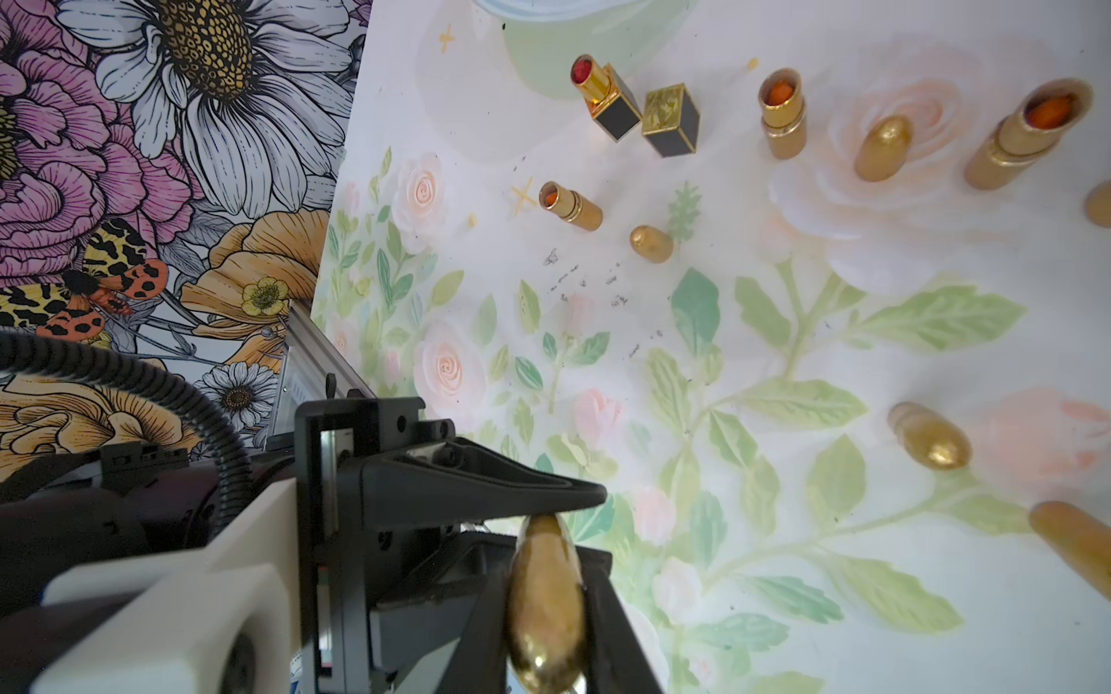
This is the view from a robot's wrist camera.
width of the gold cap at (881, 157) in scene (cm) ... 2.0
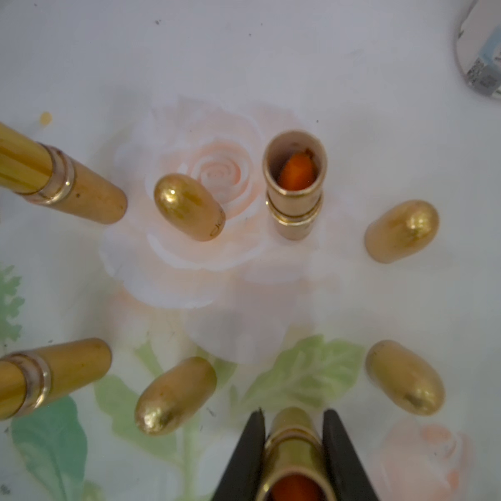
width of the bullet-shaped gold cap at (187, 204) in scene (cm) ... 1.7
